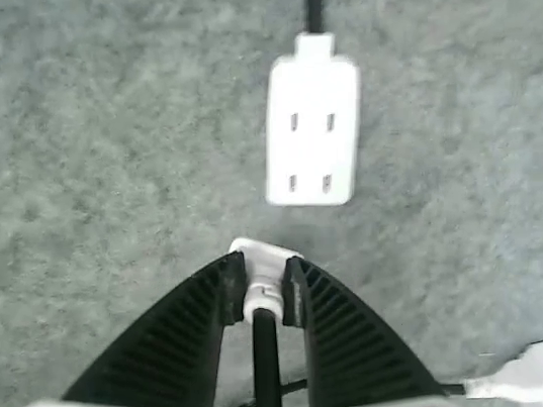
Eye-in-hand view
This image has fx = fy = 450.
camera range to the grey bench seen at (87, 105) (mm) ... 161
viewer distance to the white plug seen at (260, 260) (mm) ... 142
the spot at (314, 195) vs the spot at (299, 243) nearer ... spot at (314, 195)
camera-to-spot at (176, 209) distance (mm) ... 181
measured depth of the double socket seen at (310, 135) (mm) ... 151
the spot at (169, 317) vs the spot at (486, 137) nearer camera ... spot at (169, 317)
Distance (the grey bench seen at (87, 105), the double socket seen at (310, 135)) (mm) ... 78
